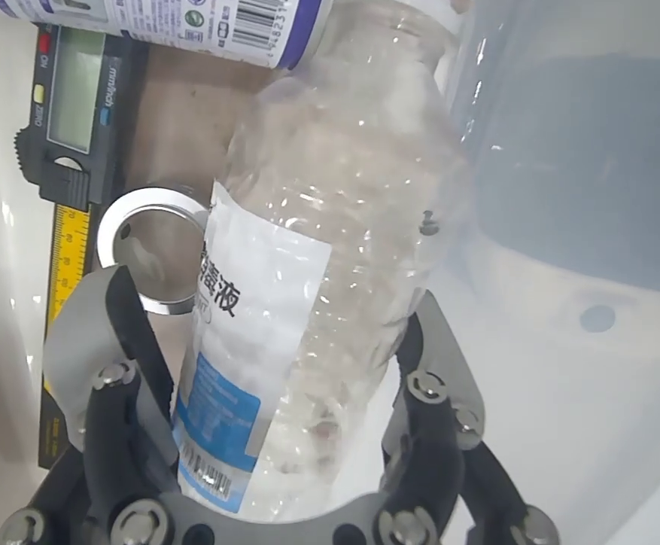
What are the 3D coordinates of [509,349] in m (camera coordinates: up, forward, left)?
(-0.035, 0.171, -0.080)

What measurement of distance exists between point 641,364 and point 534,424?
0.06m

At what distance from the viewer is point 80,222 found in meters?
0.13

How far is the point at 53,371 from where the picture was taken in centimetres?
8.0

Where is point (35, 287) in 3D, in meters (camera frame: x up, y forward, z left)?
(-0.006, 0.141, 0.131)

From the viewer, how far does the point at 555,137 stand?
13.9cm

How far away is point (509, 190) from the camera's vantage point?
0.14 m

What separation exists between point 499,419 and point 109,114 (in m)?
0.22

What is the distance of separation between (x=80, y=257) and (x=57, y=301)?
0.02 metres

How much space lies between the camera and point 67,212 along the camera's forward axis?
0.422ft

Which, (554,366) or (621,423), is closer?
(554,366)

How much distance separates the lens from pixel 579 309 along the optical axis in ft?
0.56

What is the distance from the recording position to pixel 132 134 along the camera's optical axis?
128mm

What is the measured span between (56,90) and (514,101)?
157mm

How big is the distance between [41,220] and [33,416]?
0.11 meters

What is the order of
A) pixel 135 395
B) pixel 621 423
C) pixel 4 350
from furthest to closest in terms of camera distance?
pixel 621 423 → pixel 4 350 → pixel 135 395

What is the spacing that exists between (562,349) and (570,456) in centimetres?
7.6

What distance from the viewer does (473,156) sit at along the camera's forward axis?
139 millimetres

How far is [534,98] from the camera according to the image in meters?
0.13

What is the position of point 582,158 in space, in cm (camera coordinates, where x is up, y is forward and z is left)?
(4.2, 14.4, -9.2)

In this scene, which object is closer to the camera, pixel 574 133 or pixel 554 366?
pixel 574 133

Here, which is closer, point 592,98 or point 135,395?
point 135,395

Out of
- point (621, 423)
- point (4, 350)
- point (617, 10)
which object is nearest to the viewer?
point (617, 10)
